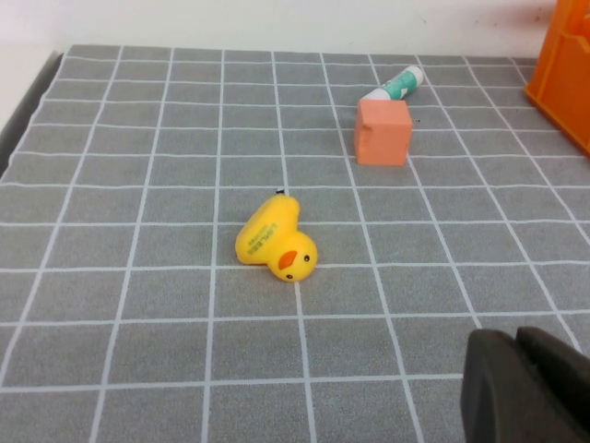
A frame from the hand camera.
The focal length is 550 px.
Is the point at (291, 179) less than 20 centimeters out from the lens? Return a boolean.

False

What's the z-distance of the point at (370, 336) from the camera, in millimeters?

Roughly 308 millimeters from the viewpoint.

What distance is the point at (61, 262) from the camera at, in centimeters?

Maybe 34.0 centimeters.

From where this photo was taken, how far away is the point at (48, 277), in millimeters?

It's roughly 330 millimeters from the lens.

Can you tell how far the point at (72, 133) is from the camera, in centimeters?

44.8 centimeters or so.

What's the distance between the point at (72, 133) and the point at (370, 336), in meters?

~0.293 meters

